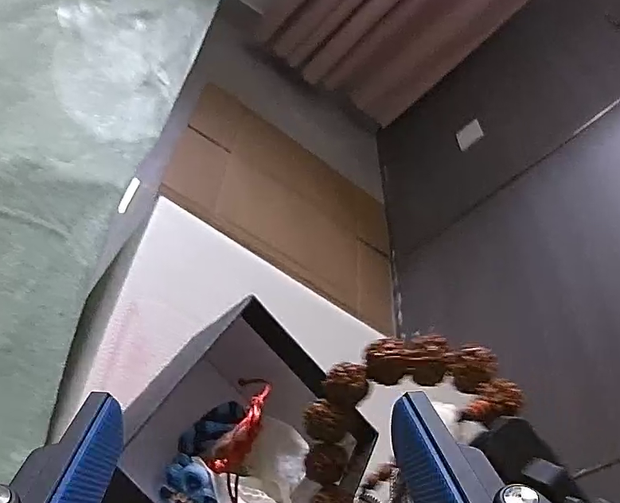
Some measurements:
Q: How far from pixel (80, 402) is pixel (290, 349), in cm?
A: ~10.5 cm
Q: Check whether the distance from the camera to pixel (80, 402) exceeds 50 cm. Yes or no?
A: No
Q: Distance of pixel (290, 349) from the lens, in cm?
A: ~24.1 cm
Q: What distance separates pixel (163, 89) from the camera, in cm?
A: ~39.8 cm
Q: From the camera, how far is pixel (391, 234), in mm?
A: ~1451 mm
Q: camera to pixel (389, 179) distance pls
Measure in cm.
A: ~161.2 cm
